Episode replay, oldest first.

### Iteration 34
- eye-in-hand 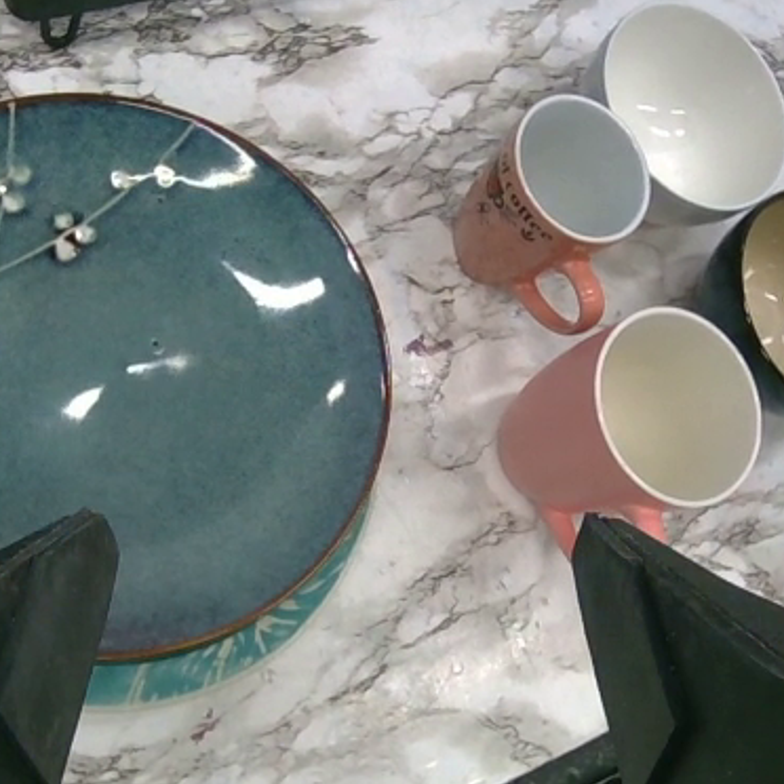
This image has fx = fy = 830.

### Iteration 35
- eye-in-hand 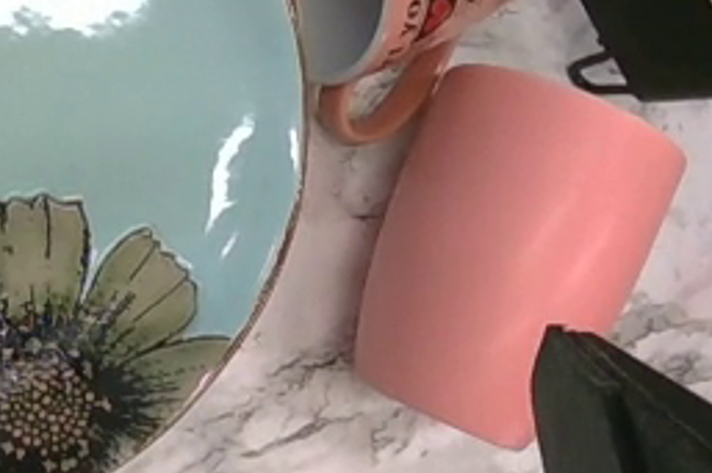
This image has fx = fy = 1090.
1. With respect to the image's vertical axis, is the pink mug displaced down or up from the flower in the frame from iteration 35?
Up.
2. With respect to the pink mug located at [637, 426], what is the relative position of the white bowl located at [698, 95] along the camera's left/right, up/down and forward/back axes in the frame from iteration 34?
5.6 cm right, 18.7 cm up and 6.6 cm forward.
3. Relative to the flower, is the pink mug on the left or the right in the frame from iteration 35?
Right.
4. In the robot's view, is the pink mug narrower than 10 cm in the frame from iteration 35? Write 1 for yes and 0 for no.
1
